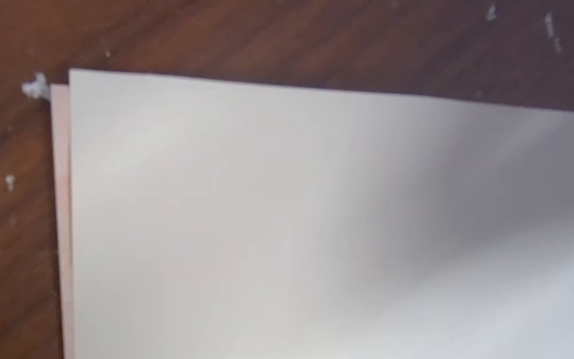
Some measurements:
Is the surface at (428,45) more in the foreground than the surface at (176,345)?
Nope.

How far does the camera sit from the surface at (88,53)?
Approximately 83 millimeters.

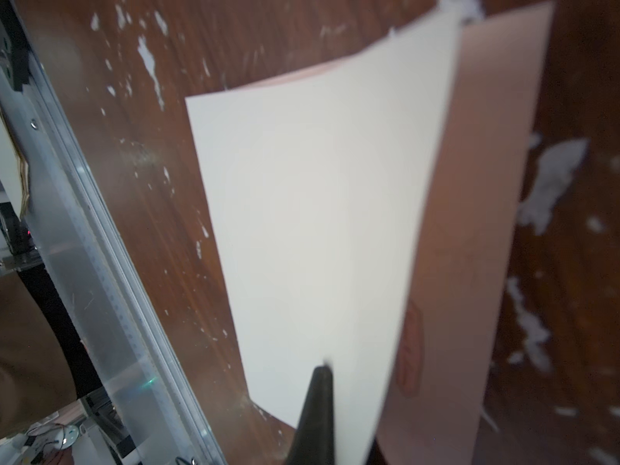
Is the surface at (508,307) more in the foreground than the surface at (191,303)?
Yep.

How far does the camera sit from the surface at (181,191)?
Approximately 142 millimeters.

